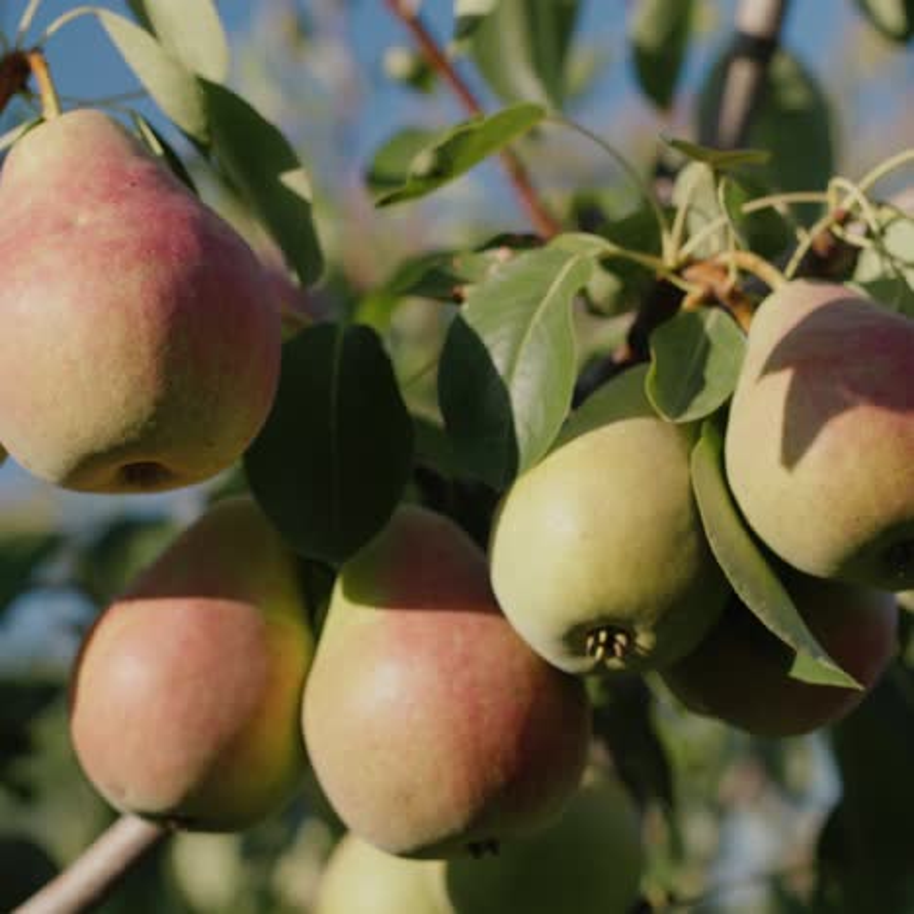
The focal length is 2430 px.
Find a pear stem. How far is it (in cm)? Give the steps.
Position in the image: (43, 83)
Opposite edges: (34, 49), (53, 116)
Span in the image = sqrt((53 - 34)**2 + (116 - 49)**2) = 70 px
True span ~ 1.7 cm
Depth = focal length * true span / span in the image = 2430 * 1.7 / 70 = 59.0 cm
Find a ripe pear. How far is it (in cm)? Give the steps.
Position in the image: (436, 702)
Opposite edges: (381, 534), (483, 846)
Span in the image = sqrt((483 - 381)**2 + (846 - 534)**2) = 328 px
True span ~ 7.9 cm
Depth = focal length * true span / span in the image = 2430 * 7.9 / 328 = 58.5 cm
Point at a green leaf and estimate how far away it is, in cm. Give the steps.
Position in the image: (754, 565)
Opposite edges: (692, 452), (821, 684)
Span in the image = sqrt((821 - 692)**2 + (684 - 452)**2) = 265 px
True span ~ 6.0 cm
Depth = focal length * true span / span in the image = 2430 * 6.0 / 265 = 55.0 cm
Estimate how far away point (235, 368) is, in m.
0.543
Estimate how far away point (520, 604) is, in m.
0.568
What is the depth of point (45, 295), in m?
0.528
